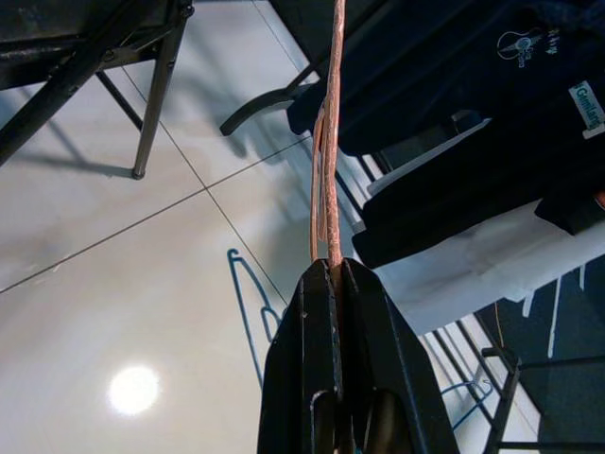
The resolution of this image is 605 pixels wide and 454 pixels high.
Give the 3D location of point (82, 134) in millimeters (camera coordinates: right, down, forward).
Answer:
(-459, -181, 776)

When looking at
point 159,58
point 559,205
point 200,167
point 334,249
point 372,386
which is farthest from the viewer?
point 200,167

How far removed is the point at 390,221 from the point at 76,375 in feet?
2.218

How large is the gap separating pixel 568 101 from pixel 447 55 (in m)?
0.232

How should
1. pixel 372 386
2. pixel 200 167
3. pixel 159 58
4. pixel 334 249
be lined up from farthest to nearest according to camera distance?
pixel 200 167, pixel 159 58, pixel 334 249, pixel 372 386

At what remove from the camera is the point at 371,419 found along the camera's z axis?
0.064 meters

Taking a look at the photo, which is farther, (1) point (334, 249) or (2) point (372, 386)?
(1) point (334, 249)

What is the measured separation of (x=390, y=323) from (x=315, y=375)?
19 millimetres

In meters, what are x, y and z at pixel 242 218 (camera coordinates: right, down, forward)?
(-0.160, -0.009, 0.973)

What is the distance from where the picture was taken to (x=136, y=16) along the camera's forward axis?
34.8 centimetres

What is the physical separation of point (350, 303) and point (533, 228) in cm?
70.4

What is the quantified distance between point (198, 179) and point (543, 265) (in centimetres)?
74.7

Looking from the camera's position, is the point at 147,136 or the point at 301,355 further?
the point at 147,136

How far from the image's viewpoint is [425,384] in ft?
0.218

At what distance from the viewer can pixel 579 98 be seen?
65.3cm

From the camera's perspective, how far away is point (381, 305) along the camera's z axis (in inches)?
3.11

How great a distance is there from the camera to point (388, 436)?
6.3cm

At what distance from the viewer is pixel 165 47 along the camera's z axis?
0.447 metres

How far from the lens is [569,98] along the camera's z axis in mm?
671

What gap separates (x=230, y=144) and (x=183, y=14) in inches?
25.39

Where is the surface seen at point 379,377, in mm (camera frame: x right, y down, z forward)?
(13, 27, 65)

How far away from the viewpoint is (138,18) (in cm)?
34.9

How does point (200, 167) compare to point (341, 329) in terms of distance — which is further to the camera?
point (200, 167)
